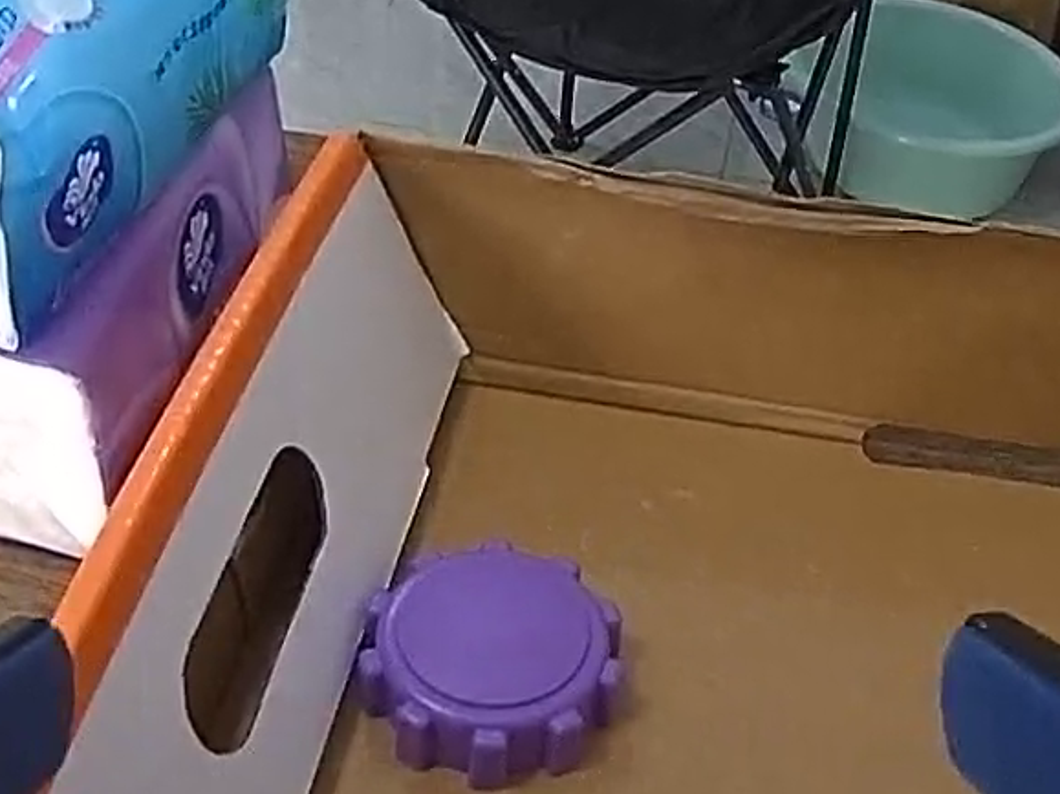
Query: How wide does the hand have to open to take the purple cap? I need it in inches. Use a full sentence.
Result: The breadth of the purple cap is about 2.0 in.
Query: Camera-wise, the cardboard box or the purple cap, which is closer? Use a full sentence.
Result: For the cardboard box versus the purple cap, closer to the camera is the purple cap.
